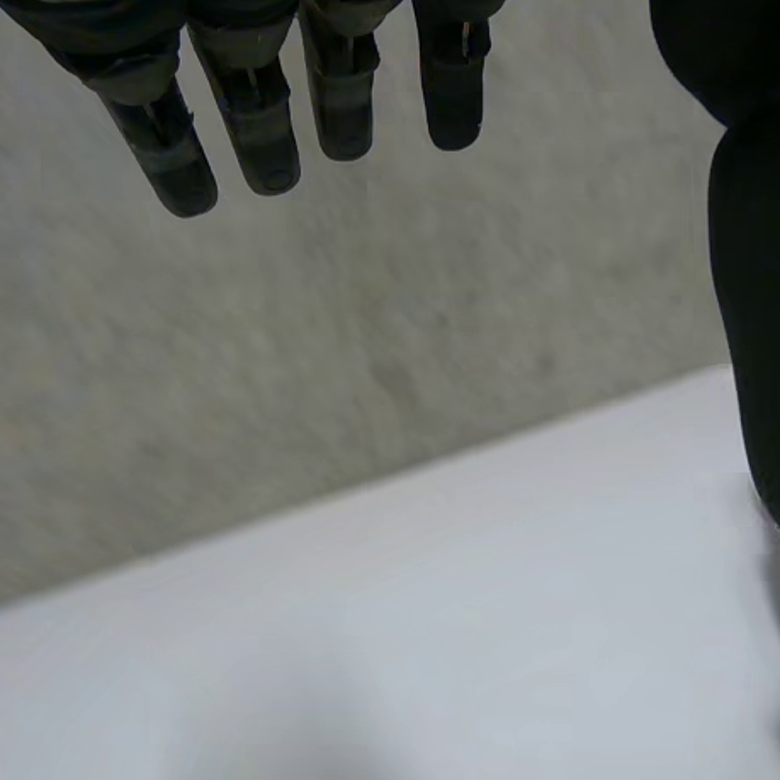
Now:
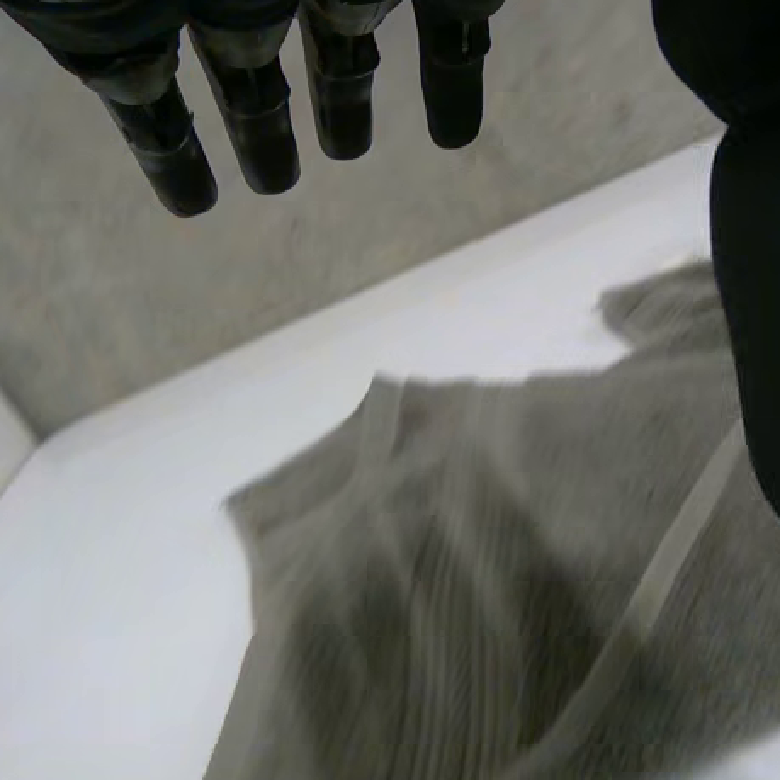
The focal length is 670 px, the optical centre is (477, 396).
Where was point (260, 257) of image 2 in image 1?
[103, 485]
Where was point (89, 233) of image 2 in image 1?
out of view
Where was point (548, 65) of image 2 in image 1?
[474, 309]
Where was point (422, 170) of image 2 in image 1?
[320, 403]
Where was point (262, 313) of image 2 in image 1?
[92, 551]
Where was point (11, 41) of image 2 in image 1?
out of view
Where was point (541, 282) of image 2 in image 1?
[441, 596]
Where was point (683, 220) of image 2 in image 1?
[609, 531]
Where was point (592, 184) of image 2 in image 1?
[506, 433]
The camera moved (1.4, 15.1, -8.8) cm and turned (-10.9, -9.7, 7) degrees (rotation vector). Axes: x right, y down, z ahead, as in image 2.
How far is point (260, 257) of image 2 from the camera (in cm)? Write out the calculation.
Match in image 1: (103, 485)
Lens distortion: small
Without the rotation = (103, 485) rotated by (10.9, 9.7, -7) degrees = (248, 390)
Shift in y = 390 - 257 = 133 px
Pixels from centre = 390 - 396 = -6 px
Depth = (focal length · move down - pixels from centre · move ahead) / shift = (670 · 15.1 - (-6) · (-8.8)) / 133 = (10117 - 52.8) / 133 = 10064.2 / 133 = 75.7 cm
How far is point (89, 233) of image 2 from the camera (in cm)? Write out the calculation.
Match in image 1: out of view, so can't triangulate
Estimated depth ≈ 69.3 cm
